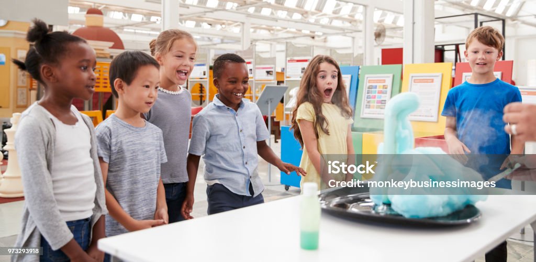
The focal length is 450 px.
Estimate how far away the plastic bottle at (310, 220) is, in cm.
103.6
